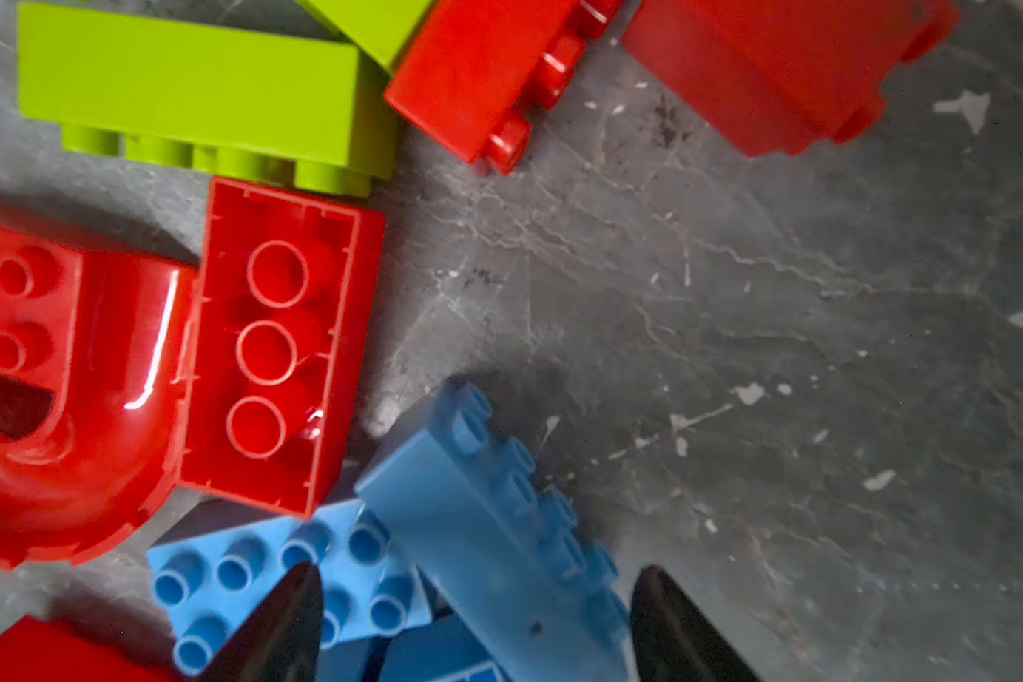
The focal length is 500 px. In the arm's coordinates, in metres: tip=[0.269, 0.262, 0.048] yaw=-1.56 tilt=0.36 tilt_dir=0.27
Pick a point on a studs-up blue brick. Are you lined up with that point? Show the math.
Studs-up blue brick: pixel (492, 545)
Going straight down, the gripper lands at: (479, 574)
Error right in the image: about 0.002 m
Error up in the image: about 0.005 m
Image right, in the arm's axes = (cos(yaw), sin(yaw)) = (cos(-1.56), sin(-1.56)) = (0.011, -1.000)
Image up, in the arm's axes = (-sin(yaw), cos(yaw)) = (1.000, 0.011)
Move = error right * image right + error up * image up = 0.002 * (0.011, -1.000) + 0.005 * (1.000, 0.011) = (0.005, -0.002) m
Target = tip + move = (0.269, 0.262) + (0.005, -0.002) = (0.274, 0.260) m
Distance to move = sqrt(0.005^2 + (-0.002)^2) = 0.005 m
Lined up (within 0.02 m)? 0.005 < 0.02, so yes
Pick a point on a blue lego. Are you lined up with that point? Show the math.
Blue lego: pixel (221, 560)
Going straight down, the gripper lands at: (479, 574)
Error right in the image: about -0.059 m
Error up in the image: about -0.005 m (measured parallel to the ground, though from here the point appears above the landing spot)
Image right, in the arm's axes = (cos(yaw), sin(yaw)) = (cos(-1.56), sin(-1.56)) = (0.011, -1.000)
Image up, in the arm's axes = (-sin(yaw), cos(yaw)) = (1.000, 0.011)
Move = error right * image right + error up * image up = -0.059 * (0.011, -1.000) + (-0.005) * (1.000, 0.011) = (-0.006, 0.059) m
Target = tip + move = (0.269, 0.262) + (-0.006, 0.059) = (0.263, 0.321) m
Distance to move = sqrt((-0.006)^2 + 0.059^2) = 0.059 m
Lined up (within 0.02 m)? 0.059 >= 0.02, so no
